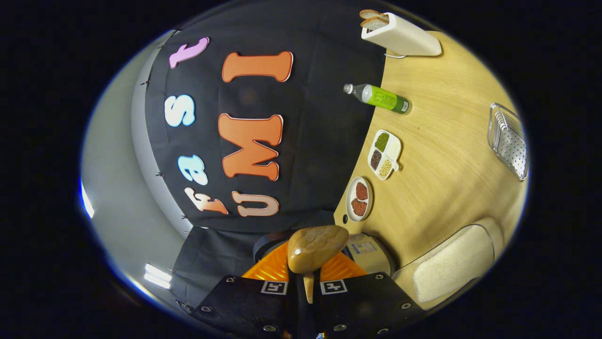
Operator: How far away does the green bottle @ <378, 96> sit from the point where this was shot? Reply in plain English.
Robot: The green bottle @ <378, 96> has a depth from the camera of 30.7 centimetres.
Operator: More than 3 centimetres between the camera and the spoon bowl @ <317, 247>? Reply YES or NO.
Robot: YES
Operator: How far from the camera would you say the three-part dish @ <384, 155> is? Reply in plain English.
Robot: The distance from the camera to the three-part dish @ <384, 155> is 46.4 centimetres.
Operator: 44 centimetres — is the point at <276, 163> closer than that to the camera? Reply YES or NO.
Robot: NO
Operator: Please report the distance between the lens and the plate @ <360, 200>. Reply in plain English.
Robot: The depth of the plate @ <360, 200> is 60.8 centimetres.
